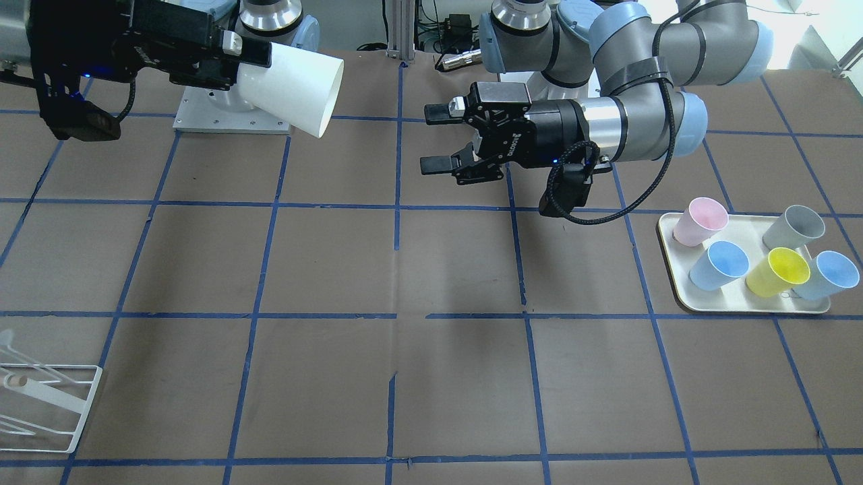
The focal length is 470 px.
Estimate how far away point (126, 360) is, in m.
0.79
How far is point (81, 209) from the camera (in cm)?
93.7
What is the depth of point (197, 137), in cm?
104.0
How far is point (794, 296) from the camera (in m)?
0.91
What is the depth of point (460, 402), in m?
0.78
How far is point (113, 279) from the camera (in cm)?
86.3
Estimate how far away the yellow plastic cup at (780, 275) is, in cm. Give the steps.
Physical size ≈ 10.1 cm
Edge pixels: (762, 296), (799, 254)
Size in the image = √((799 - 762)² + (296 - 254)²) = 56 px
Distance = focal length × physical size / size in the image = 470 × 10.1 / 56 = 84.8 cm
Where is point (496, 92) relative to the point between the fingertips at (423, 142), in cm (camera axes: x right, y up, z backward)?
7.4, 3.7, 5.6
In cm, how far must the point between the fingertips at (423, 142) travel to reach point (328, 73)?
13.3
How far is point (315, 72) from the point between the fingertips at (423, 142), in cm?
14.2
